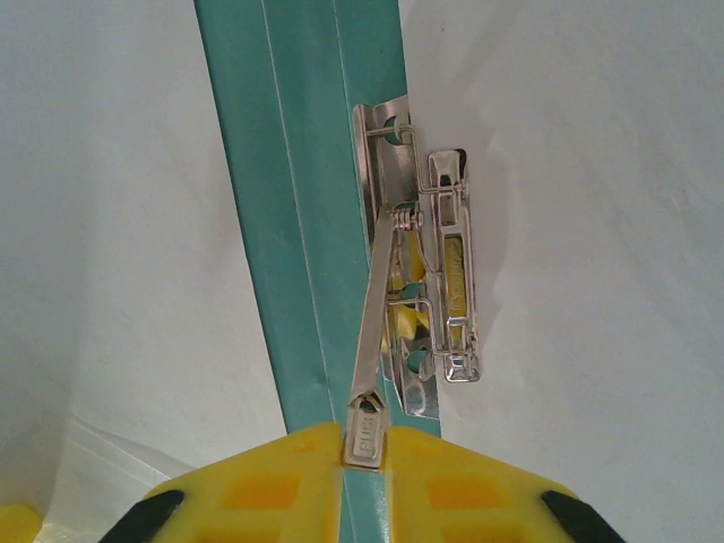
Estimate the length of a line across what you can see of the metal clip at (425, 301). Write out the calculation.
Physical size ≈ 9.8 cm
Edge pixels: (404, 96), (438, 415)
Size in pixels = sqrt((438 - 404)^2 + (415 - 96)^2) = 321 px
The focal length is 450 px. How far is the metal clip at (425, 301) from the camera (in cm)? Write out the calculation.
Distance = focal length * physical size / size in pixels = 450 * 9.8 / 321 = 13.7 cm
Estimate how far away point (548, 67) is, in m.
0.115
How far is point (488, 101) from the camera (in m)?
0.119
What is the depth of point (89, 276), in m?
0.156
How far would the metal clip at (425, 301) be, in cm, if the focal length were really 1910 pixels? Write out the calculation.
Distance = focal length * physical size / size in pixels = 1910 * 9.8 / 321 = 58.3 cm
